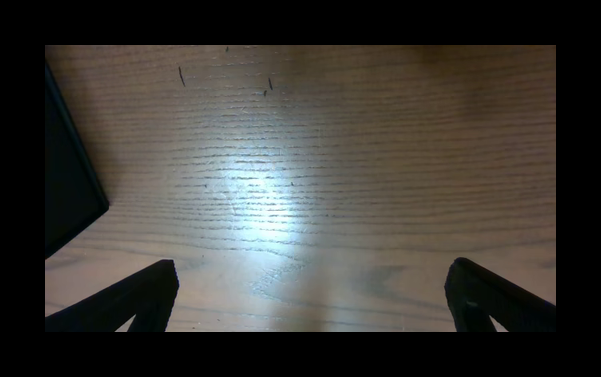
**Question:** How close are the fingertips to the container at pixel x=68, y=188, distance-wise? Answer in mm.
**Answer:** 163 millimetres

